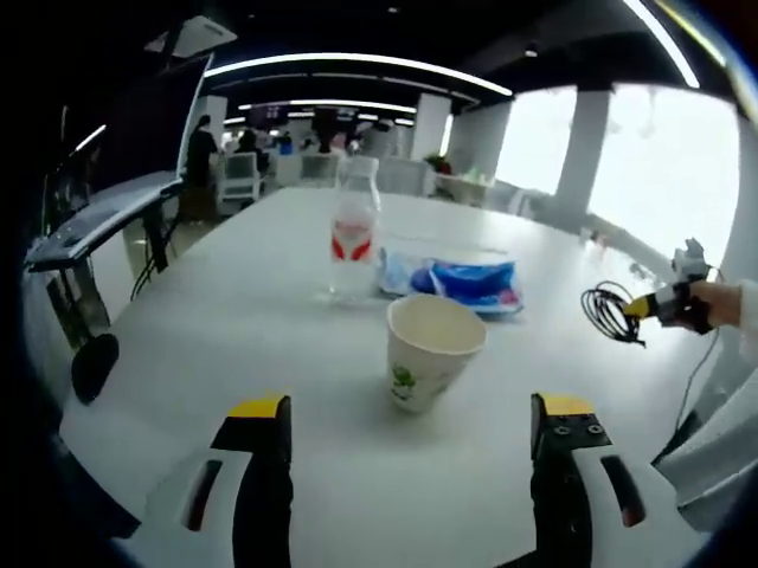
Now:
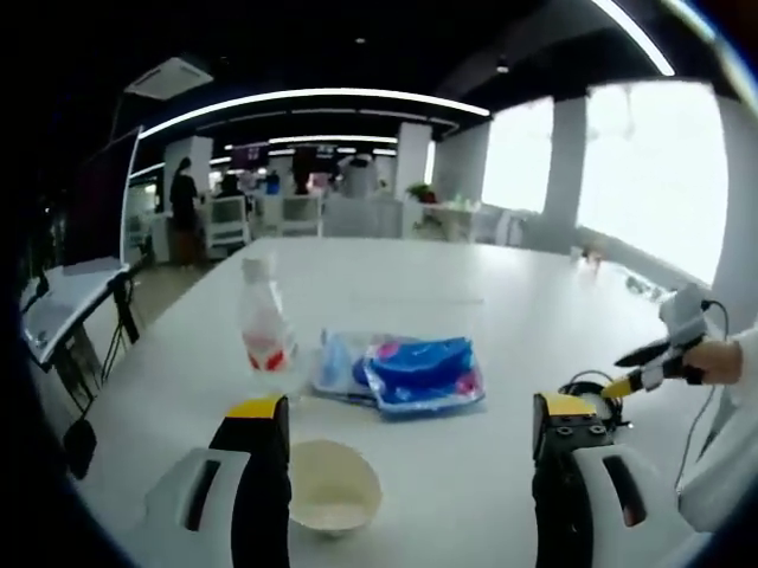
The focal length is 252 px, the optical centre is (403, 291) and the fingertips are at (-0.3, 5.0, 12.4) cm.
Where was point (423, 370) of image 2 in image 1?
[473, 281]
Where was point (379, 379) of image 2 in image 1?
[440, 283]
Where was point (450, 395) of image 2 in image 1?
[494, 304]
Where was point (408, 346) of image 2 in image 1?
[458, 264]
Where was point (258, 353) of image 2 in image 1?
[347, 240]
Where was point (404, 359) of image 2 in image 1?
[455, 273]
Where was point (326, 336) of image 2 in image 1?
[385, 253]
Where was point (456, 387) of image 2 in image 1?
[499, 298]
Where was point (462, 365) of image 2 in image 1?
[503, 282]
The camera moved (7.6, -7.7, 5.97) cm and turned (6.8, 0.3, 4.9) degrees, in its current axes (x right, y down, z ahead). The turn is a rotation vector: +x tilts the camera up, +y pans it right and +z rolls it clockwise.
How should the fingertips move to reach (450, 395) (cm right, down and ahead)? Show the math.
In image 1: (494, 304)
Lens distortion: too large to triangulate
Depth ≈ 28.0 cm
Right of the camera ≈ 5.6 cm
Down from the camera ≈ 12.5 cm
Offset = (right, down, depth) - fingertips = (5.6, 12.5, 28.0) - (-0.3, 5.0, 12.4) = (5.9, 7.5, 15.6) cm
Between the fingers? no
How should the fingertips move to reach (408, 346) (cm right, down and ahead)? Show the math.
In image 1: (458, 264)
Lens distortion: small
Corrected for the turn = (458, 264) rotated by (-6.8, -0.3, -4.9) degrees = (455, 289)
Parallax in y = 289 - 346 = -57 px
Pixels from centre = 289 - 291 = -2 px
Depth = (focal length · move down - pixels from centre · move ahead) / parallax = (252 · (-7.7) - (-2) · 5.97) / (-57) = (-1940.4 - (-11.94)) / (-57) = -1928.46 / (-57) = 33.8 cm
Right of the camera = (x - centre x) · depth / focal length = (408 - 403) · 33.8 / 252 = 0.7 cm
Down from the camera = (y - centre y) · depth / focal length = (346 - 291) · 33.8 / 252 = 7.4 cm
Offset = (right, down, depth) - fingertips = (0.7, 7.4, 33.8) - (-0.3, 5.0, 12.4) = (1.0, 2.4, 21.4) cm
Between the fingers? no
